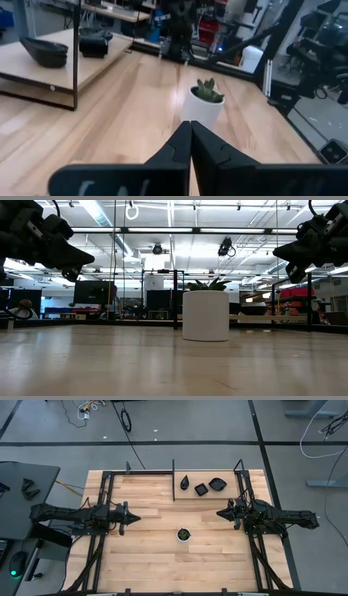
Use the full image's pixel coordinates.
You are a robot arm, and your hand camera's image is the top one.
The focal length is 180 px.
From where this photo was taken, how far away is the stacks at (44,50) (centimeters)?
around 31.7 cm
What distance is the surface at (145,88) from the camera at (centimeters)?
around 45.7 cm
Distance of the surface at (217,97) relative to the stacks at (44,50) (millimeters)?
around 330 mm
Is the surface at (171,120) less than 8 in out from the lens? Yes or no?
no
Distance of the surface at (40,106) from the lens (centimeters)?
around 30.3 cm
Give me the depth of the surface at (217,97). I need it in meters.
around 0.338 m
